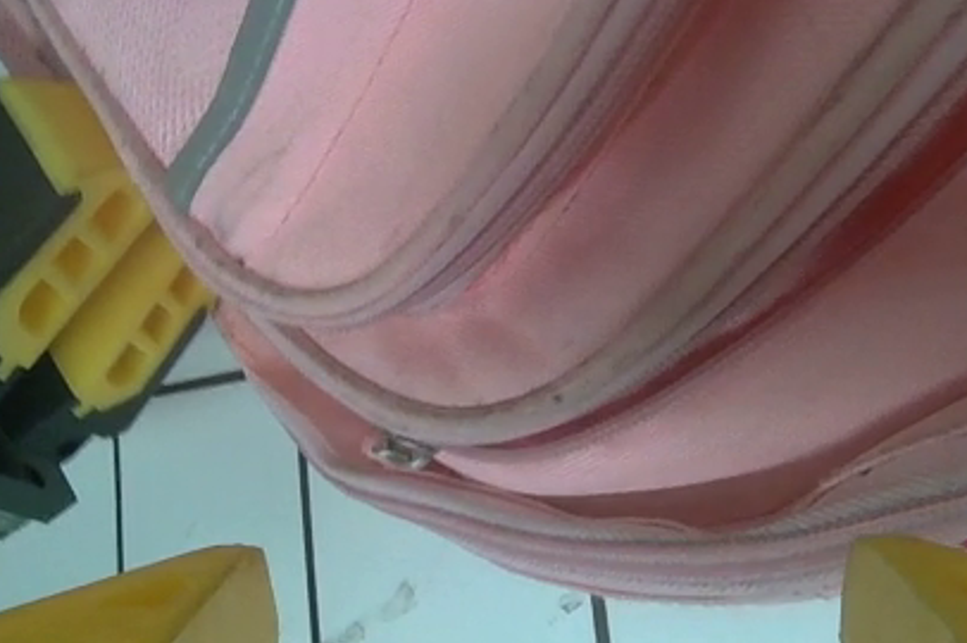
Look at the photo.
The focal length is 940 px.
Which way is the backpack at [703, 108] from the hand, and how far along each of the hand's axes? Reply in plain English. Estimate: 19 millimeters to the right, 34 millimeters up and 47 millimeters forward.
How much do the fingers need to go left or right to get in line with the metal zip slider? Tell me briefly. Best guess: 28 millimeters to the left.
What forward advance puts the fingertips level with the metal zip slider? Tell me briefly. Looks like 63 millimeters.
